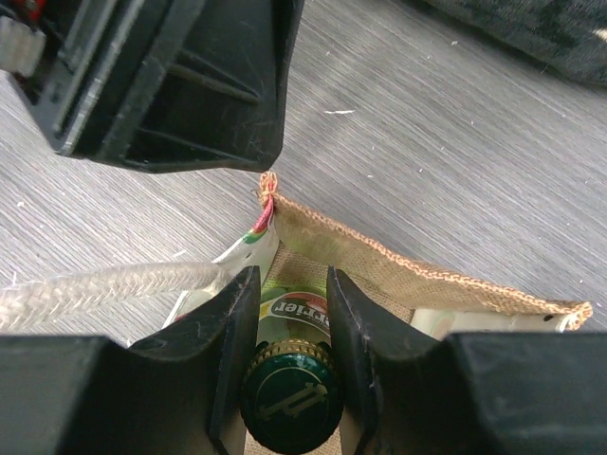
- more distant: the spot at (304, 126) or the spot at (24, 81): The spot at (304, 126)
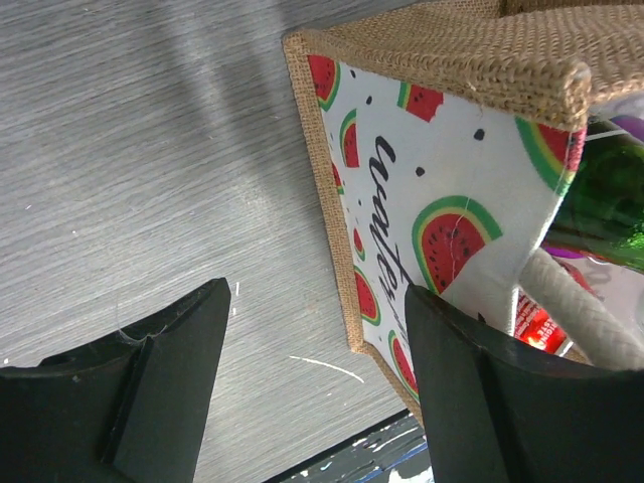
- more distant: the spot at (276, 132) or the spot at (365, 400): The spot at (365, 400)
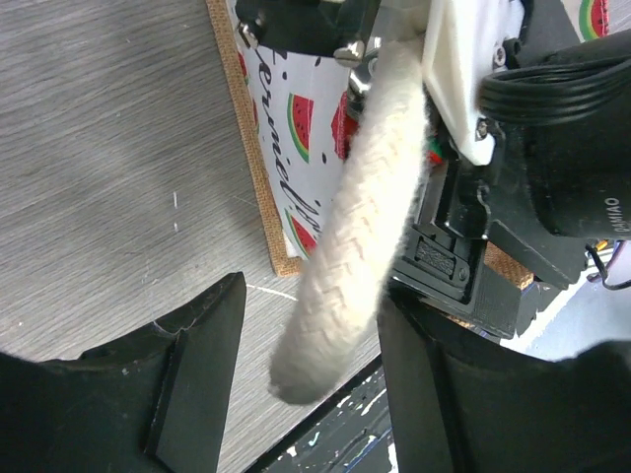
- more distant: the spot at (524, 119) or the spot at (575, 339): The spot at (575, 339)
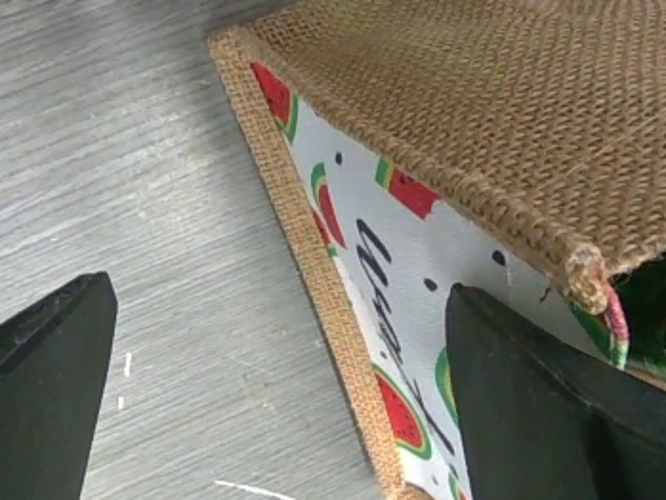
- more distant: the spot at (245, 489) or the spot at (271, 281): The spot at (245, 489)
